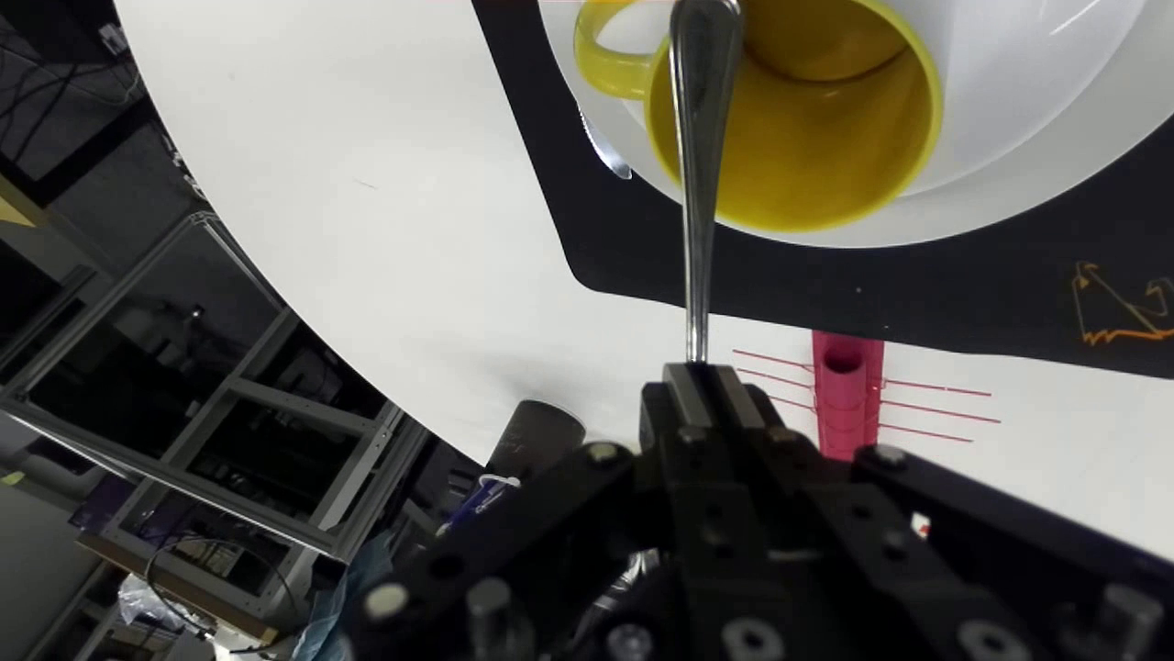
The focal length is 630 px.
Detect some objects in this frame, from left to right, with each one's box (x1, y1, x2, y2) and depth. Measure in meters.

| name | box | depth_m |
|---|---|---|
| metal frame | [0, 212, 428, 618] | 2.338 |
| clear plastic bag | [118, 574, 203, 630] | 2.106 |
| black placemat | [473, 0, 1174, 377] | 0.310 |
| black cylinder | [486, 399, 585, 481] | 0.679 |
| white plate | [539, 0, 1174, 248] | 0.220 |
| yellow mug | [574, 0, 946, 231] | 0.242 |
| pink plastic holder | [813, 331, 884, 461] | 0.420 |

